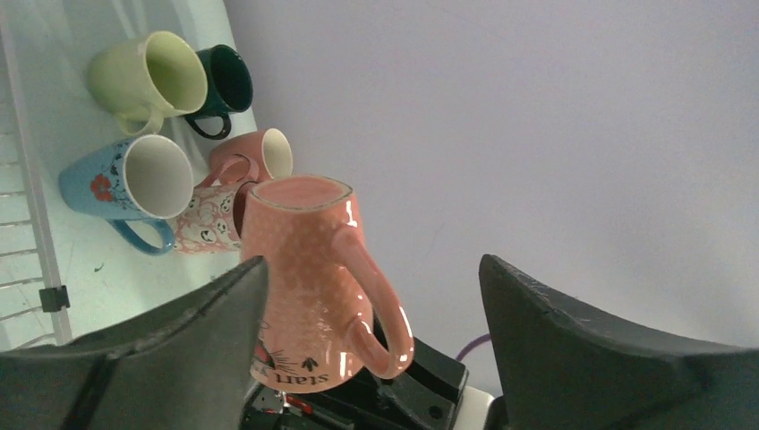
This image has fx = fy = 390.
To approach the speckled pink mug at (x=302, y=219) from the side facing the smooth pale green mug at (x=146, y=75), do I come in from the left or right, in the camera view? Left
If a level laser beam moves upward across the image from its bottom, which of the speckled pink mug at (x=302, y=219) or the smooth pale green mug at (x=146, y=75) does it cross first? The speckled pink mug
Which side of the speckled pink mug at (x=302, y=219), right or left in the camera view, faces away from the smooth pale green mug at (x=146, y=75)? Right
